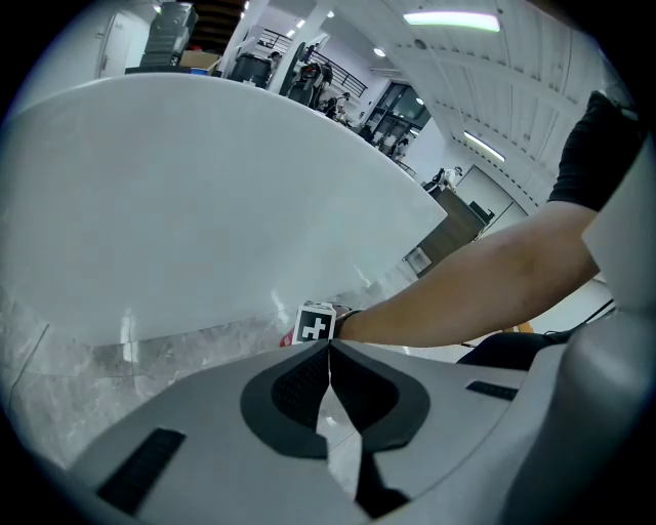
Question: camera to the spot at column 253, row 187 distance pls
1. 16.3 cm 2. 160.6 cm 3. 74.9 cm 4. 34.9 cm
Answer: 1

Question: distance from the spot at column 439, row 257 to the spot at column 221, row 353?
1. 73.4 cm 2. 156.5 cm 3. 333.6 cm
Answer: 2

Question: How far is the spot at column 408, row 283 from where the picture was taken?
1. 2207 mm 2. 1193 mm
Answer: 2

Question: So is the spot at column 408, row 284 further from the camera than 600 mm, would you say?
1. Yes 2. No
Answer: 1

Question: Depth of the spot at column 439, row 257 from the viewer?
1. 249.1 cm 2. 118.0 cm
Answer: 2

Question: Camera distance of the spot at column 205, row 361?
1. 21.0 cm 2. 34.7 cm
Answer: 2

